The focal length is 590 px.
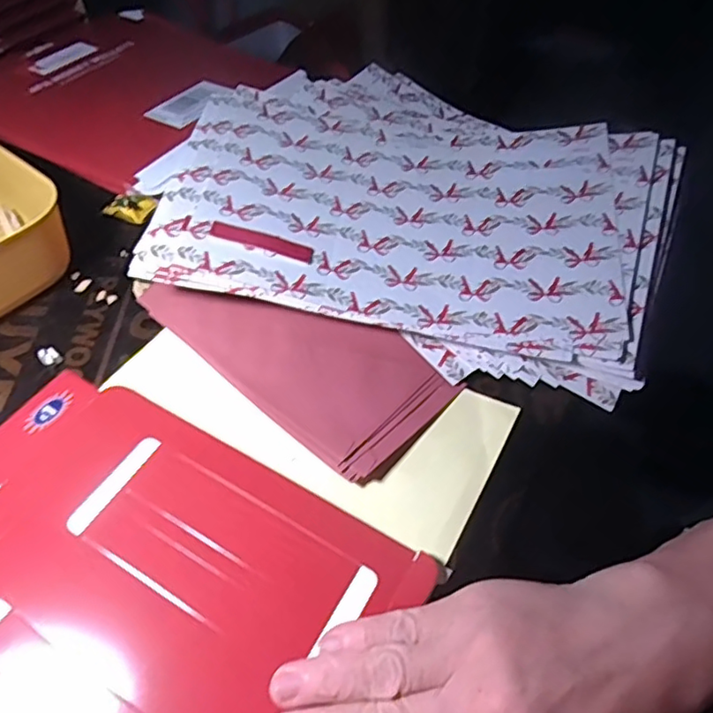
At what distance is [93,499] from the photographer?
29.5 centimetres

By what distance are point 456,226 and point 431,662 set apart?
25.8 cm

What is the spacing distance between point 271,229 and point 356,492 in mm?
165

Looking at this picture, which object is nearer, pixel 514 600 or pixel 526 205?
pixel 514 600

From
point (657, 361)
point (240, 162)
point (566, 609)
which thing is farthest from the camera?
point (657, 361)

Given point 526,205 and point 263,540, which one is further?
point 526,205

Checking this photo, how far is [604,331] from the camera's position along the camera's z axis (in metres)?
0.331

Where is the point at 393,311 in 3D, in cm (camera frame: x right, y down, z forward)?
(2.1, -2.7, 34.3)

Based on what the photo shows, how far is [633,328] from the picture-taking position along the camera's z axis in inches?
13.10

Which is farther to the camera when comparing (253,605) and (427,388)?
(427,388)

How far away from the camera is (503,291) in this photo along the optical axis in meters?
0.352

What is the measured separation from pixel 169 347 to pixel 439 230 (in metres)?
0.186

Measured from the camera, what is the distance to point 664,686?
21.8 cm

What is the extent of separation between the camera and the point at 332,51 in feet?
3.770

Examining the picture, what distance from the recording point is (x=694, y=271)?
2.051 ft

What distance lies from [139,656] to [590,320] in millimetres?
286

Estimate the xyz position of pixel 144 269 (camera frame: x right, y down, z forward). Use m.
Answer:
(-0.120, -0.049, 0.330)

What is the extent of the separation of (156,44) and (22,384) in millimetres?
379

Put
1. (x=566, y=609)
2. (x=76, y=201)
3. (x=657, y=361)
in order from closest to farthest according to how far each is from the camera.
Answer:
(x=566, y=609) < (x=76, y=201) < (x=657, y=361)

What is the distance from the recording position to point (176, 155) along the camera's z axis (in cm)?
39.2

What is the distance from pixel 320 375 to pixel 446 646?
0.159 meters

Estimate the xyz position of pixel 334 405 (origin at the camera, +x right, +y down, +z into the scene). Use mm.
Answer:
(-12, 27, 326)

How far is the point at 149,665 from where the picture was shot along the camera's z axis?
0.254m
